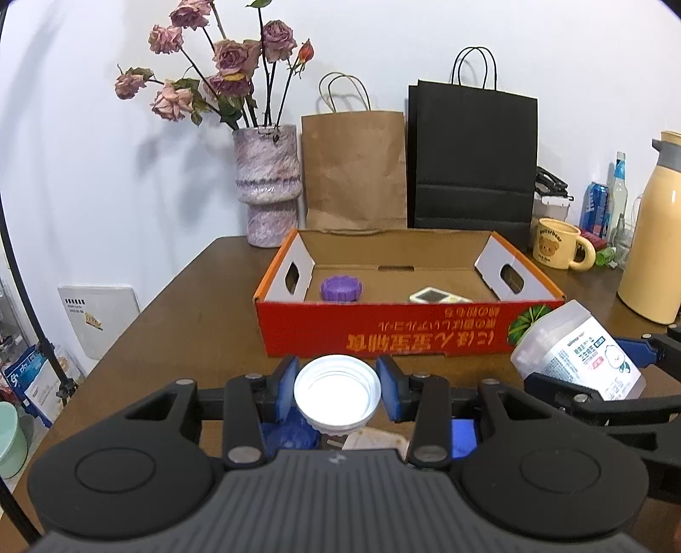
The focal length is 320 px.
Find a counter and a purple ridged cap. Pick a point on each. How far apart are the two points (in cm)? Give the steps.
Counter: at (192, 306), depth ≈ 43.1 cm
Purple ridged cap: at (341, 288), depth ≈ 42.2 cm
Offset across the image ≈ 22.1 cm
Depth offset = 43.1 − 42.2 = 0.9 cm
Distance = √(offset across the image² + depth offset²) = √(22.1² + 0.9²) = 22.1 cm
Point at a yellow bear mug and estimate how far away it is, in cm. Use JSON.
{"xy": [558, 249], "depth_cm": 50.7}
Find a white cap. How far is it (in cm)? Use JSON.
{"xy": [337, 391], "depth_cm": 13.3}
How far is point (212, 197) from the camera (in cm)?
70.3
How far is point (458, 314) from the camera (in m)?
0.29
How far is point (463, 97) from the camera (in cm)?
48.5
